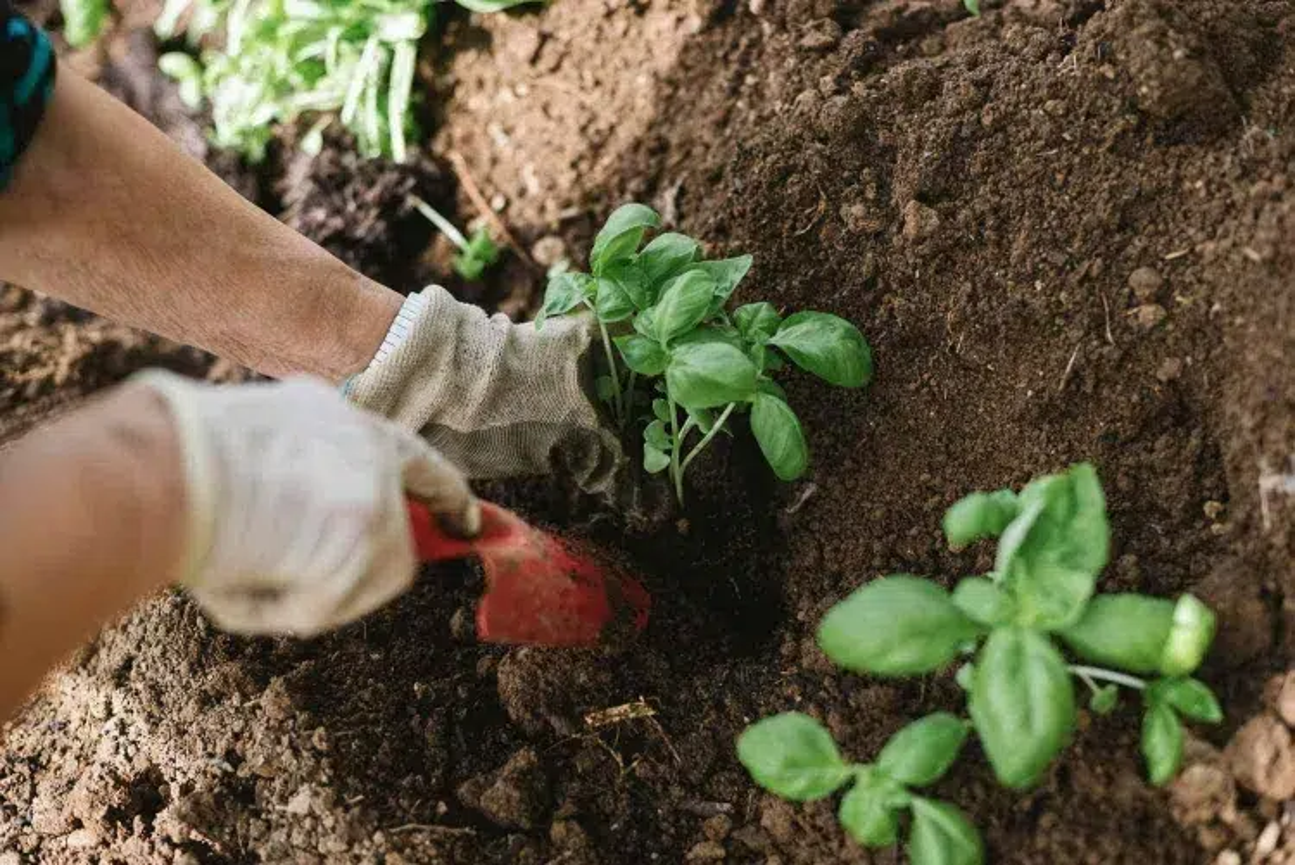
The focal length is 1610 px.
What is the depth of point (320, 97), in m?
1.079
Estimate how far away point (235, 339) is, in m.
0.820
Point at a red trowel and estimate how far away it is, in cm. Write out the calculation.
Location: (537, 582)
Edge pixels: (410, 524), (641, 627)
Apparent size = sqrt((641 - 410)^2 + (627 - 524)^2) = 253 px
True size: about 11.7 cm
Distance from the camera = focal length * true size / apparent size = 1610 * 11.7 / 253 = 74.5 cm
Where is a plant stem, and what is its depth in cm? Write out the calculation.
Location: (675, 449)
Edge pixels: (667, 391), (681, 506)
Apparent size = sqrt((681 - 667)^2 + (506 - 391)^2) = 116 px
True size: about 5.8 cm
Distance from the camera = focal length * true size / apparent size = 1610 * 5.8 / 116 = 80.5 cm
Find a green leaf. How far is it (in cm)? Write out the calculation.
Location: (1021, 705)
Edge pixels: (1016, 627), (1024, 786)
Apparent size = sqrt((1024 - 1016)^2 + (786 - 627)^2) = 159 px
True size: about 5.9 cm
Distance from the camera = focal length * true size / apparent size = 1610 * 5.9 / 159 = 59.7 cm
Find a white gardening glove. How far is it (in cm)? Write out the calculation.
Location: (301, 503)
Edge pixels: (138, 378), (470, 534)
Apparent size = sqrt((470 - 138)^2 + (534 - 378)^2) = 367 px
True size: about 13.6 cm
Distance from the camera = focal length * true size / apparent size = 1610 * 13.6 / 367 = 59.7 cm
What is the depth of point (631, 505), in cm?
85.8
